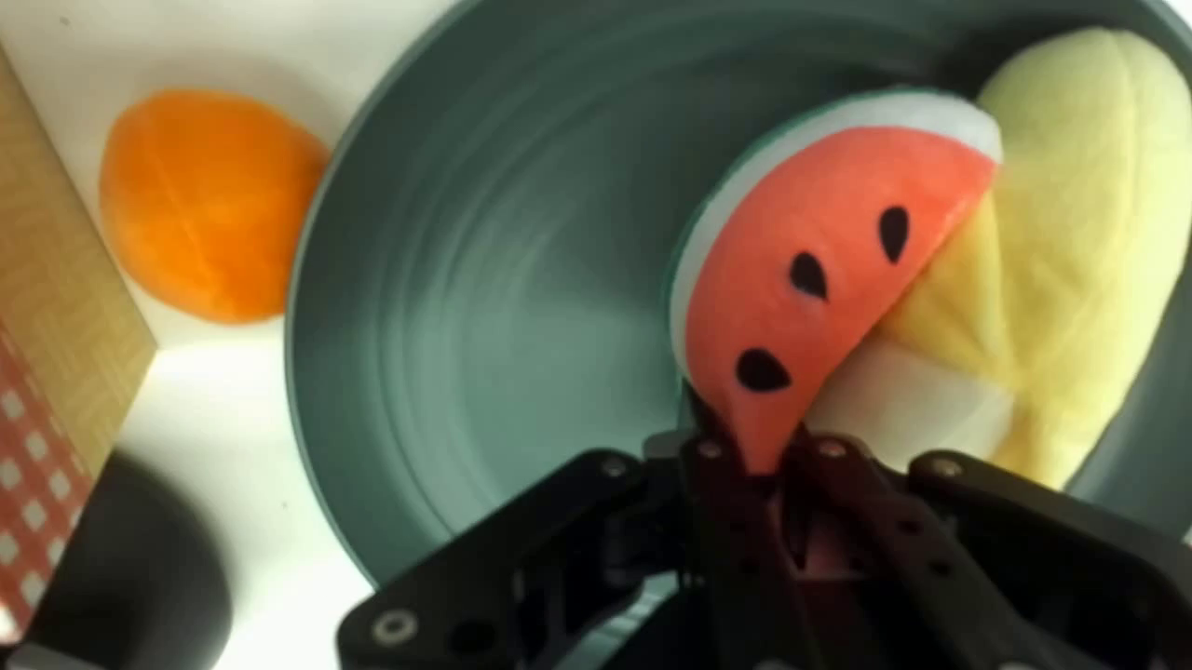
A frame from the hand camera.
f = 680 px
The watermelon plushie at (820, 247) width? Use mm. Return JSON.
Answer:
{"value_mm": 44}
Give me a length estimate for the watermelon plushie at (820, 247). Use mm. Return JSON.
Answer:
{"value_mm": 78}
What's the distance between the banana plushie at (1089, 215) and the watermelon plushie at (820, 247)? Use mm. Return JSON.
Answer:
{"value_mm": 60}
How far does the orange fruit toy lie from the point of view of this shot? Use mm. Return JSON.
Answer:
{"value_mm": 156}
